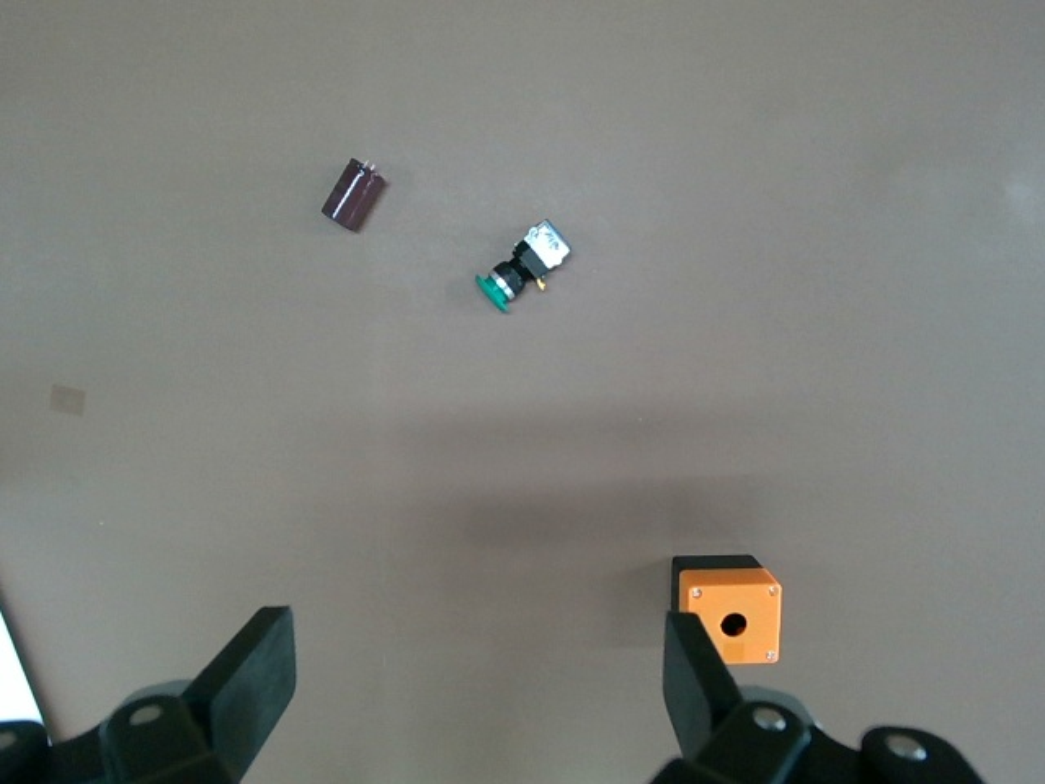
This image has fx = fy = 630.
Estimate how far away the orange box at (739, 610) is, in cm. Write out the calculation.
Real size ≈ 8.8 cm
Edges: (673, 610), (781, 610)
Size in the image = 781 − 673 = 108 px
Distance from the camera = focal length × real size / size in the image = 630 × 8.8 / 108 = 51.3 cm
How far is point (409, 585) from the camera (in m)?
0.58
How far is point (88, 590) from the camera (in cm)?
58.5
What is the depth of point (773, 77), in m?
0.52
